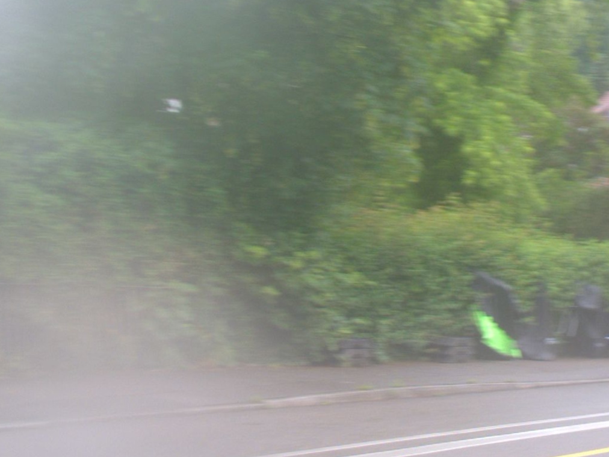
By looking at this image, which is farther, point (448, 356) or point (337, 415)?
point (448, 356)

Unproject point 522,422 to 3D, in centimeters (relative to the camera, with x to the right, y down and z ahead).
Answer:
(186, 165, 1762)

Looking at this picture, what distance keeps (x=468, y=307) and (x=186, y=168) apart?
23.0ft

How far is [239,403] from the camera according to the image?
1791 cm

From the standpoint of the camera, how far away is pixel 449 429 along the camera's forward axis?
1660 centimetres

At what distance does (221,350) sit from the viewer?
869 inches

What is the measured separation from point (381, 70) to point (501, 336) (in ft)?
20.1

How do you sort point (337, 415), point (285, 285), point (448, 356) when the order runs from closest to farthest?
point (337, 415) < point (285, 285) < point (448, 356)

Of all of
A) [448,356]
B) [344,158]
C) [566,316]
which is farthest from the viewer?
[566,316]

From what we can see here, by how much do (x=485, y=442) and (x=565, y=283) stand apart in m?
14.7

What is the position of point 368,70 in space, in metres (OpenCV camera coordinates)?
(0.70, -1.73, 22.79)

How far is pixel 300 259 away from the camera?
23.2 m

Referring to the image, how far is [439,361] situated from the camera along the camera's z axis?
1016 inches

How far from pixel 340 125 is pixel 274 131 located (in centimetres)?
114

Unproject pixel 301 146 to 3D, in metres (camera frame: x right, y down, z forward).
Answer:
(-0.04, -0.93, 23.53)

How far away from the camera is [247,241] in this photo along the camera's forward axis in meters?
22.9

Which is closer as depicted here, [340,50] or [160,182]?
[160,182]

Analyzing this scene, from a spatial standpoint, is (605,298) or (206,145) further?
(605,298)

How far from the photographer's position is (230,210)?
21873mm

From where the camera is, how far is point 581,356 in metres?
28.8

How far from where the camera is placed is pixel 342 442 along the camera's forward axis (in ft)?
49.4

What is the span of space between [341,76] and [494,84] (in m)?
11.1

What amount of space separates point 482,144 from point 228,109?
10.8 metres
